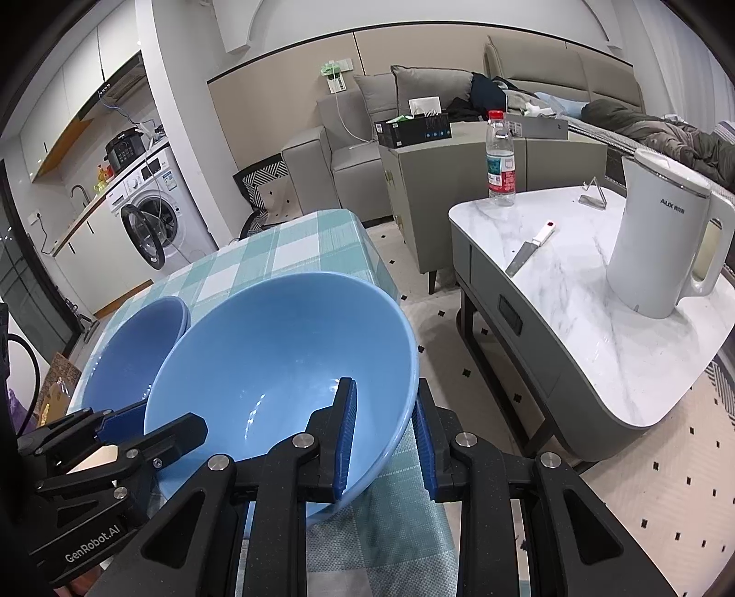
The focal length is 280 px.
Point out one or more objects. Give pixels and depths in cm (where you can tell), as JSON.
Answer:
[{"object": "large light blue bowl", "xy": [275, 348], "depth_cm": 20.0}, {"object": "knife", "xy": [528, 253], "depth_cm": 43.0}, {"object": "white kettle", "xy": [662, 239]}, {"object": "darker blue bowl", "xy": [133, 353]}, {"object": "water bottle", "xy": [500, 155]}, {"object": "marble side table", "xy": [573, 285], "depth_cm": 36.1}]

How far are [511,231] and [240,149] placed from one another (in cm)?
193.5

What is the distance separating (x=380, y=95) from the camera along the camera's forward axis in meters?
1.230

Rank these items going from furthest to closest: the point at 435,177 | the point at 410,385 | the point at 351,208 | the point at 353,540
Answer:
1. the point at 351,208
2. the point at 435,177
3. the point at 353,540
4. the point at 410,385

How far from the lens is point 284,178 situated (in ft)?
5.811

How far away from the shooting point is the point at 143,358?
0.234 meters

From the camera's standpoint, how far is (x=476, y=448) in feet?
0.242

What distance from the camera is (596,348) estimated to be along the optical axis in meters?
0.279

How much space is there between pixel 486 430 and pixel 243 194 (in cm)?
202.1

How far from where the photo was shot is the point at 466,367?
2.365 feet

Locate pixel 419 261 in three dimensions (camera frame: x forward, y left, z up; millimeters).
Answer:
(811, -113, 165)

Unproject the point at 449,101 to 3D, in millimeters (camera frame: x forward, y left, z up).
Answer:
(1088, -351, 1104)

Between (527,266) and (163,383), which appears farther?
(527,266)

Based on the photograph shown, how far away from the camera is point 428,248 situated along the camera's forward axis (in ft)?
2.558

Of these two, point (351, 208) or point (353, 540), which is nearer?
point (353, 540)

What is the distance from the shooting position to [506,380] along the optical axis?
0.661m

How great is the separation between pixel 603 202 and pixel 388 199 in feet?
3.134

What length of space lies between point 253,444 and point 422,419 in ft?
0.463
